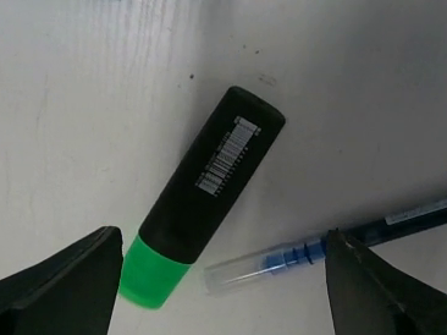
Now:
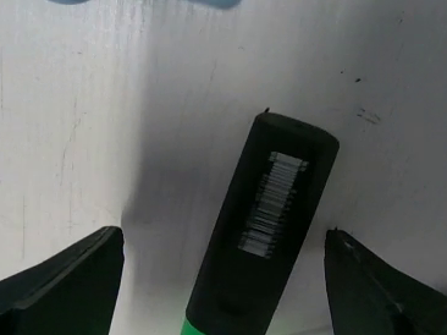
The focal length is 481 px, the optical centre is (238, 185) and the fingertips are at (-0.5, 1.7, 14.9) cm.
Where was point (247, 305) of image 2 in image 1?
[192, 230]
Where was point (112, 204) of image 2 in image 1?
[78, 153]
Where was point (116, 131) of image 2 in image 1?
[78, 94]
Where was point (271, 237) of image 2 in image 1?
[222, 180]
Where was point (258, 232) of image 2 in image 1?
[212, 175]
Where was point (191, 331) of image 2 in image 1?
[140, 247]
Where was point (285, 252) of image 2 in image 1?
[230, 193]
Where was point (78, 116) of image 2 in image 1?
[49, 84]
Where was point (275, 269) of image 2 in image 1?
[219, 205]
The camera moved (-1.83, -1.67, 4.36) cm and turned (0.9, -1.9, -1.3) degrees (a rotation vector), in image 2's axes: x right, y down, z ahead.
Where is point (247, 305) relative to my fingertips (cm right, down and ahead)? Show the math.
In image 1: (192, 230)
Lens distortion: small
Corrected for the turn = (192, 230) rotated by (-0.9, 1.9, 1.3) degrees = (207, 237)
Shift in y = 237 − 305 = -68 px
Pixels from centre = 237 − 185 = 52 px
Depth = (focal length × move down − pixels from centre × move ahead) / shift = (481 × (-1.67) − 52 × 4.36) / (-68) = (-803.27 − 226.72) / (-68) = -1029.99 / (-68) = 15.1 cm
Right of the camera = (x − centre x) × depth / focal length = (247 − 238) × 15.1 / 481 = 0.3 cm
Down from the camera = (y − centre y) × depth / focal length = (305 − 185) × 15.1 / 481 = 3.8 cm
Offset = (right, down, depth) − fingertips = (0.3, 3.8, 15.1) − (-0.5, 1.7, 14.9) = (0.8, 2.1, 0.2) cm
Would closing now pinch that exact spot? maybe
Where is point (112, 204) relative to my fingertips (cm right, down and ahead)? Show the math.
In image 1: (78, 153)
Lens distortion: small
Corrected for the turn = (78, 153) rotated by (-0.9, 1.9, 1.3) degrees = (96, 157)
Shift in y = 157 − 204 = -47 px
Pixels from centre = 157 − 185 = -28 px
Depth = (focal length × move down − pixels from centre × move ahead) / shift = (481 × (-1.67) − (-28) × 4.36) / (-47) = (-803.27 − (-122.08)) / (-47) = -681.19 / (-47) = 14.5 cm
Right of the camera = (x − centre x) × depth / focal length = (112 − 238) × 14.5 / 481 = -3.8 cm
Down from the camera = (y − centre y) × depth / focal length = (204 − 185) × 14.5 / 481 = 0.6 cm
Offset = (right, down, depth) − fingertips = (-3.8, 0.6, 14.5) − (-0.5, 1.7, 14.9) = (-3.3, -1.1, -0.4) cm
Would closing now pinch that exact spot? maybe
